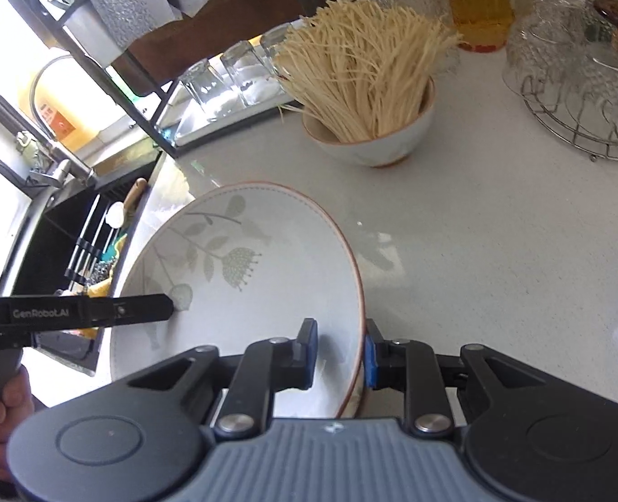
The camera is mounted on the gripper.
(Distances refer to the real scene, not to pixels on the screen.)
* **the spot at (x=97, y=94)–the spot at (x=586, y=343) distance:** 98.6 cm
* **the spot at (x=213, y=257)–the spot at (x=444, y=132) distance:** 23.6 cm
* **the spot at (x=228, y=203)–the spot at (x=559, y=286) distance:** 22.7 cm
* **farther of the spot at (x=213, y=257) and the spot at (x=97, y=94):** the spot at (x=97, y=94)
